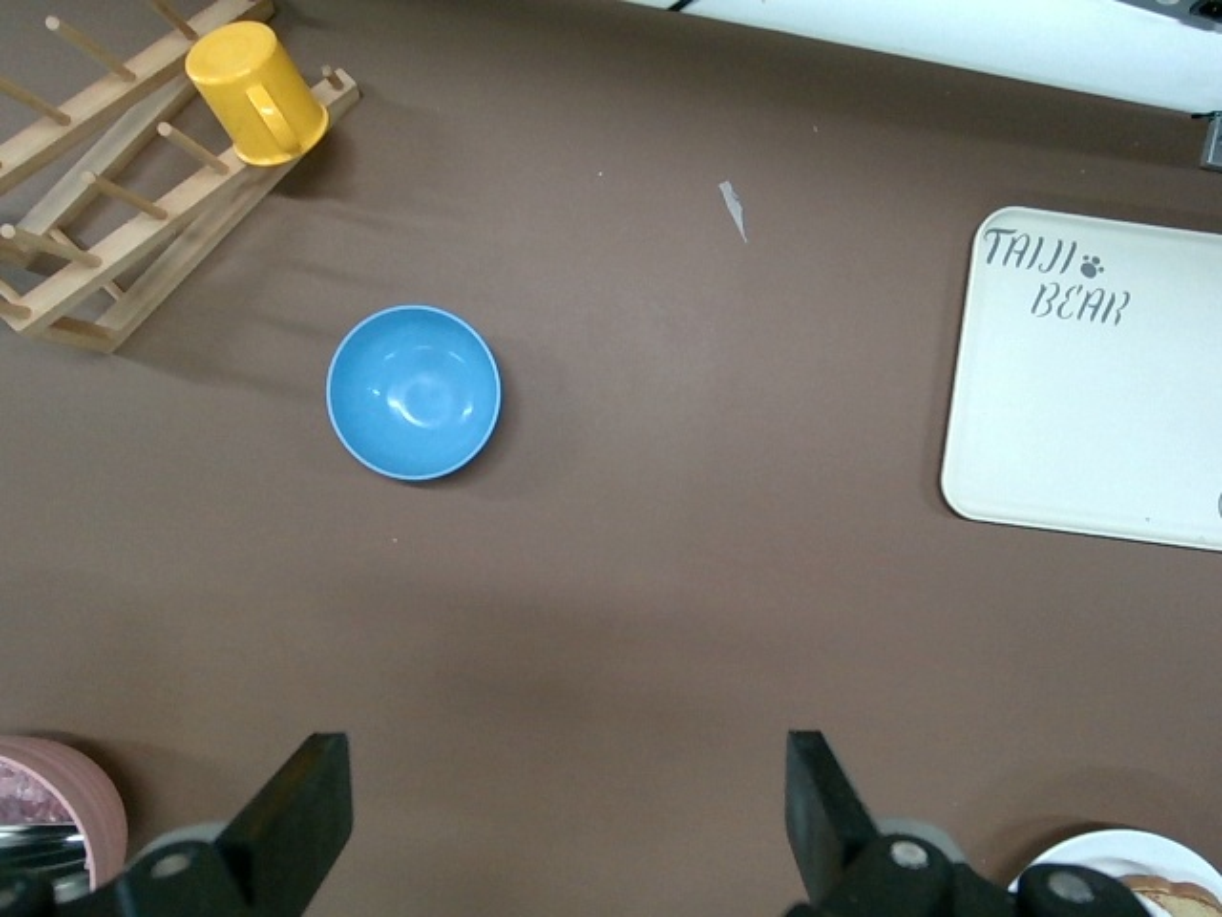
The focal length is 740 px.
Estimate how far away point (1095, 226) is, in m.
0.619
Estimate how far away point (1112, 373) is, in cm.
62.3
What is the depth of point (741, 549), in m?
0.627
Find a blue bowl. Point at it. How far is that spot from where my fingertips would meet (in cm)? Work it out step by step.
Where the fingertips would meet: pixel (570, 746), depth ≈ 16.4 cm
Blue bowl: pixel (413, 381), depth ≈ 60.5 cm
Forward = object depth − fingertip depth = 60.5 − 16.4 = 44.1 cm
Right of the fingertips ≈ -15.7 cm
Down from the fingertips ≈ -13.2 cm
Distance = √(forward² + right² + down²) = √(44.1² + (-15.7)² + (-13.2)²) = 48.6 cm
